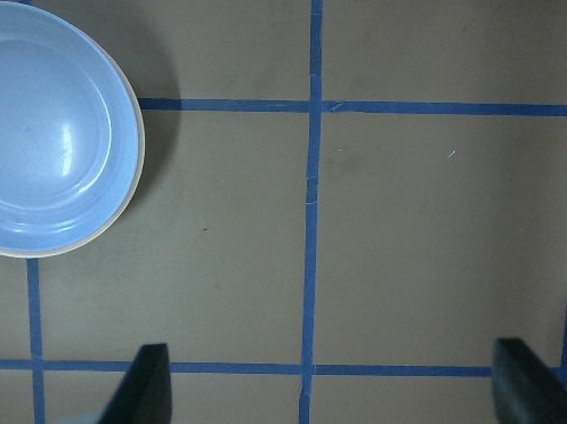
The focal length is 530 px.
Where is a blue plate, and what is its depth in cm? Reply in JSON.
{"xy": [33, 130], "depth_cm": 45.2}
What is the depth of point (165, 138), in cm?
46.0
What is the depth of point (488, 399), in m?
0.490
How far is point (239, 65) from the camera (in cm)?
45.2
